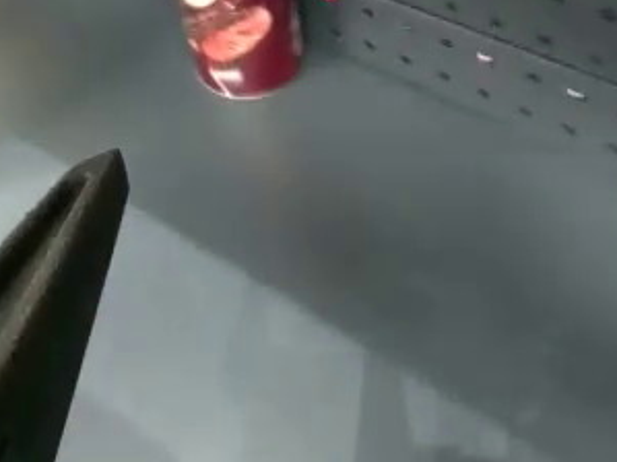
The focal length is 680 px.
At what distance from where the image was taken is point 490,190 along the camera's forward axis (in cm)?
35.9

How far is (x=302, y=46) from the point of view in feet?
1.365

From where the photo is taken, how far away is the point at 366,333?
0.327m

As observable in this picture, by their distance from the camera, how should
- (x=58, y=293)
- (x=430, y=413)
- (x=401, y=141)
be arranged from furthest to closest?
(x=401, y=141)
(x=430, y=413)
(x=58, y=293)

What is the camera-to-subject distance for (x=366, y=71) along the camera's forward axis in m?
0.404

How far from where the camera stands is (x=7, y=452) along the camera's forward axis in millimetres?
81

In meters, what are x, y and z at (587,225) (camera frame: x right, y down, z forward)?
(0.145, -0.003, 0.343)

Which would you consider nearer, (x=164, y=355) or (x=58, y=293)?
(x=58, y=293)

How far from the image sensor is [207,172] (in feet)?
1.249

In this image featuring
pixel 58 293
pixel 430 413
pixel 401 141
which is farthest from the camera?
pixel 401 141

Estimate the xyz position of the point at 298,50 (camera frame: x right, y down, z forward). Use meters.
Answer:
(-0.006, -0.106, 0.393)

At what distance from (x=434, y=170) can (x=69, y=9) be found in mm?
275

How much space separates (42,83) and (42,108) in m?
0.021

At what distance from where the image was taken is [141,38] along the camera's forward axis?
43.8 centimetres

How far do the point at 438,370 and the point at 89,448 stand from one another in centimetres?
16.1

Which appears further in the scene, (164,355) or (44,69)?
(44,69)

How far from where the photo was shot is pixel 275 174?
0.376 metres

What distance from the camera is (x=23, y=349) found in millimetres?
85

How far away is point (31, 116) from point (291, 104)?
15.7 cm

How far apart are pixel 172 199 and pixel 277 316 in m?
0.093

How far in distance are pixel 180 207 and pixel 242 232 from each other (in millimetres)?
38

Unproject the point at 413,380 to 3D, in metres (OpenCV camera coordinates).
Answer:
(0.049, 0.069, 0.314)

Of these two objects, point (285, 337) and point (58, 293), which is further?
point (285, 337)
